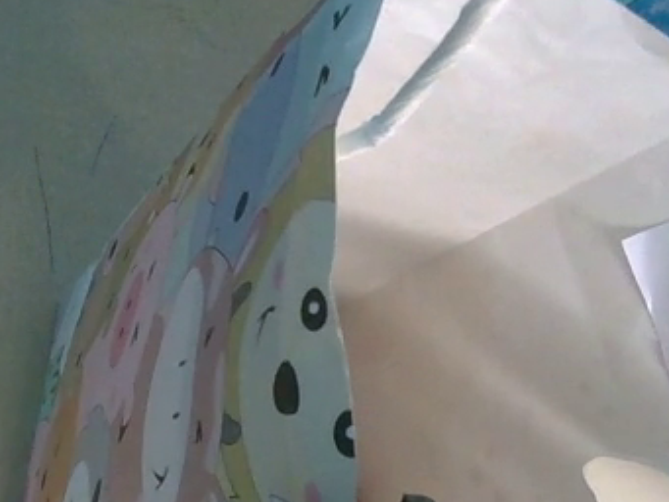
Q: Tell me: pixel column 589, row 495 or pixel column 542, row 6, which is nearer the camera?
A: Pixel column 542, row 6.
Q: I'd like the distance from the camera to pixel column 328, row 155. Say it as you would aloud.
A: Five inches.
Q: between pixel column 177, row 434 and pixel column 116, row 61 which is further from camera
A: Pixel column 116, row 61.
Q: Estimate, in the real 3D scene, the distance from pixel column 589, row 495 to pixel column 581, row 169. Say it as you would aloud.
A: Four inches.
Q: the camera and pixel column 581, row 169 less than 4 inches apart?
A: No.
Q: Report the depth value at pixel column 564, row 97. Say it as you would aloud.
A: Eight inches.
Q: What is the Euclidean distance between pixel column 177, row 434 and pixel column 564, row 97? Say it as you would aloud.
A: Five inches.
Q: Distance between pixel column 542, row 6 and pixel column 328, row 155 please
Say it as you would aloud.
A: Three inches.
